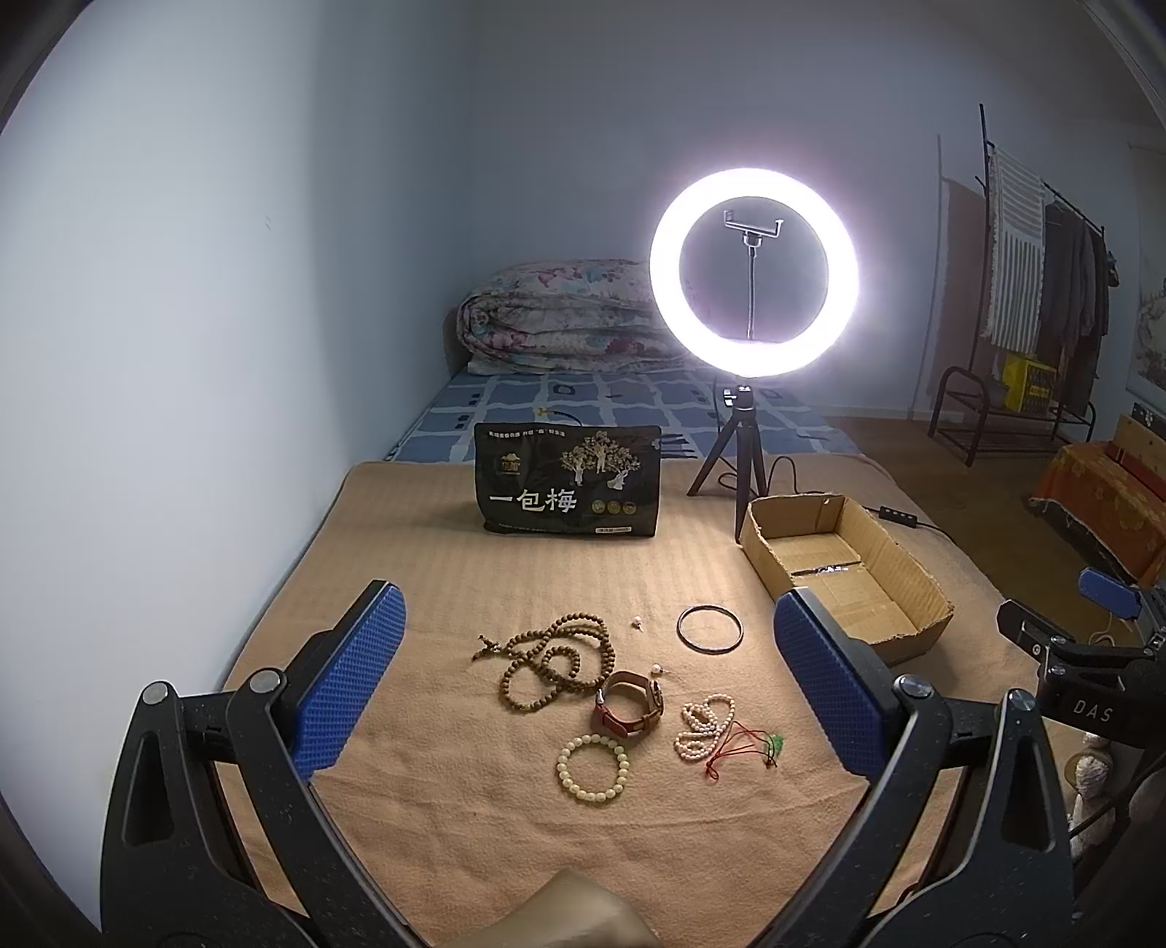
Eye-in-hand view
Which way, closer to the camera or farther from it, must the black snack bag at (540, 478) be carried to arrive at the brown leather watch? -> closer
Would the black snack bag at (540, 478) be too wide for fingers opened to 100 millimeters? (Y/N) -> Y
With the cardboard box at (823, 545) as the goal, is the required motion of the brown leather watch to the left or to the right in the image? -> right
